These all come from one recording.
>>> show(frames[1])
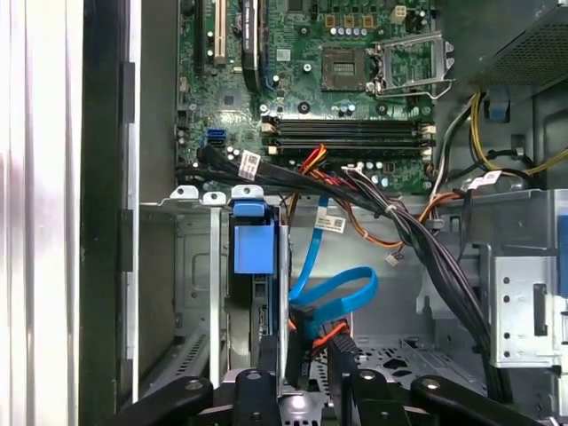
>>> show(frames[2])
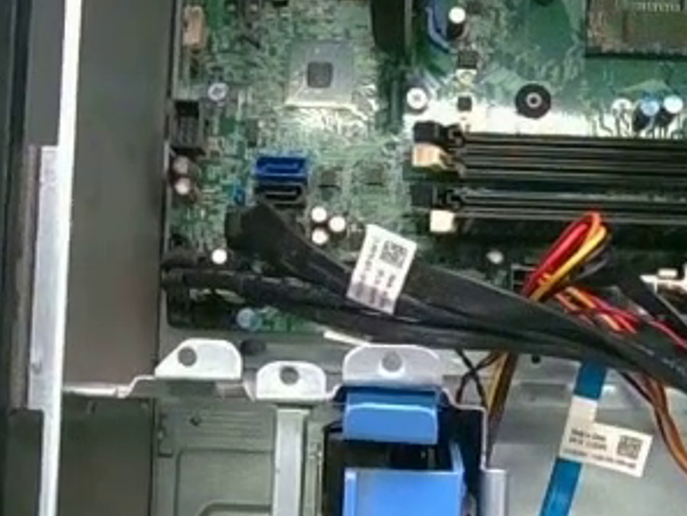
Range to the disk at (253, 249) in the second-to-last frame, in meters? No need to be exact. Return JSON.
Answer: {"result_m": 0.19}
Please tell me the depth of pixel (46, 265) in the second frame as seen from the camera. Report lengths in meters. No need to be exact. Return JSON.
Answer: {"result_m": 0.16}
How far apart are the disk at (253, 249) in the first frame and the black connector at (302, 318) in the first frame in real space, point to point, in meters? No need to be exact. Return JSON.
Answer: {"result_m": 0.06}
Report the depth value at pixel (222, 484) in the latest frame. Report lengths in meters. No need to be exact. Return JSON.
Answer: {"result_m": 0.31}
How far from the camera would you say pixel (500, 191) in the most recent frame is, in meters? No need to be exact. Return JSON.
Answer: {"result_m": 0.30}
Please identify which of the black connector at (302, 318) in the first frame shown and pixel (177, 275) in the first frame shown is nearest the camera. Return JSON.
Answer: {"result": "black connector at (302, 318) in the first frame shown"}
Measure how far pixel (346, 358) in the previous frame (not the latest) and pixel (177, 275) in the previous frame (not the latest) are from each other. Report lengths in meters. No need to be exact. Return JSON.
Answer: {"result_m": 0.25}
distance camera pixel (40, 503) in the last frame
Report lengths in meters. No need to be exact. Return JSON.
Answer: {"result_m": 0.15}
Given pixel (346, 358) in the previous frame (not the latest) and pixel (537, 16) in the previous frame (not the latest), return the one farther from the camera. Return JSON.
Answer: {"result": "pixel (537, 16) in the previous frame (not the latest)"}
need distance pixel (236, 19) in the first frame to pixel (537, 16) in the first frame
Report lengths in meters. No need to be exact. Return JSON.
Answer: {"result_m": 0.24}
